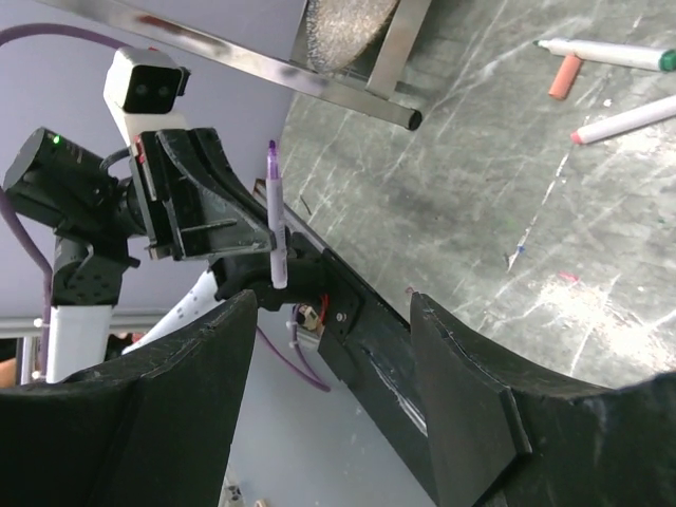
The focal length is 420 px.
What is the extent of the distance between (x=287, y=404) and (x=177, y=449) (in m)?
0.59

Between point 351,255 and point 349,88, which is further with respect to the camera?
point 351,255

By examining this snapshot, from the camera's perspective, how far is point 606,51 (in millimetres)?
299

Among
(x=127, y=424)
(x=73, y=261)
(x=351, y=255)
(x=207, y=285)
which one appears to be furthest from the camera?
(x=351, y=255)

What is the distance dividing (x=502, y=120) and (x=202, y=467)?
14.52 inches

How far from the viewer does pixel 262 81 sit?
708 mm

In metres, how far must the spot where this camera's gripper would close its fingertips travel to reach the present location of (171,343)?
0.06

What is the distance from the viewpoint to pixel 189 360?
8.8 centimetres

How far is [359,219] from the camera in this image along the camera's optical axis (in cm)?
53.2

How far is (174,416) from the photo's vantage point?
0.08 m

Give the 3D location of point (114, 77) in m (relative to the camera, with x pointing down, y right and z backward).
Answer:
(-0.127, -0.169, -0.300)

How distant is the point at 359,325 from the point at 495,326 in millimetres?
189

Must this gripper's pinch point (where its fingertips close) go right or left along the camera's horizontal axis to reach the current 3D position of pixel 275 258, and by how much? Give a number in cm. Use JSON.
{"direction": "left", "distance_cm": 4.5}

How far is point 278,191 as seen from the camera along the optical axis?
11.17 inches

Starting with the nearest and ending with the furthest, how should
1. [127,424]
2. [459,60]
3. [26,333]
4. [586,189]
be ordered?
[127,424]
[586,189]
[459,60]
[26,333]

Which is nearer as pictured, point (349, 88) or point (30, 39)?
point (349, 88)

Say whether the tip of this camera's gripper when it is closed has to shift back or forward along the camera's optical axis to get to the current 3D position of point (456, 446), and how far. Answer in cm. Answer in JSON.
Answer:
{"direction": "back", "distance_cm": 6.3}

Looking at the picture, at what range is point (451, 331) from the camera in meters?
0.10

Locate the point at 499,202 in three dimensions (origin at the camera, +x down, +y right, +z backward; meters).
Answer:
(-0.044, 0.137, -0.370)

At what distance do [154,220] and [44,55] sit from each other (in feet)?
1.42

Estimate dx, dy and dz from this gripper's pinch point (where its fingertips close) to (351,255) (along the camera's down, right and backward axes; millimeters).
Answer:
(-13, 12, -393)

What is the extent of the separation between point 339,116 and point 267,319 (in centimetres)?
36.1

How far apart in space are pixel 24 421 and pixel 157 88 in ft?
1.04

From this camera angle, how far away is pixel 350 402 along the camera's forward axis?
514 mm

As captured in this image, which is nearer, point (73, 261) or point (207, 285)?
point (73, 261)

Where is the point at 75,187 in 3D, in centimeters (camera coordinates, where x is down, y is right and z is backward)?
(-5.2, -22.2, -33.7)

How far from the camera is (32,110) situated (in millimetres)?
582
